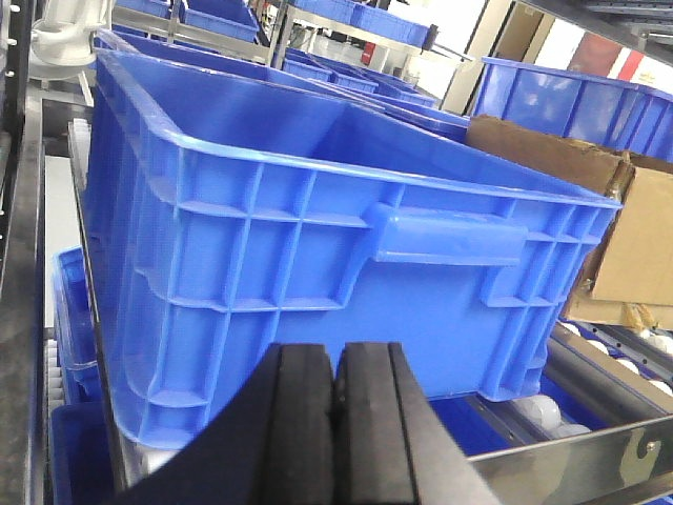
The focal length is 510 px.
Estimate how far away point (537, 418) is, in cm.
41.5
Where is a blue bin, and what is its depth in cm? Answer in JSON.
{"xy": [317, 242], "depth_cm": 27.0}
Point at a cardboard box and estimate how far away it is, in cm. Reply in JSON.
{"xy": [620, 233], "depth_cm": 57.2}
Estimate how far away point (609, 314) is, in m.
0.621
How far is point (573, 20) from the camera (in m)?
1.159
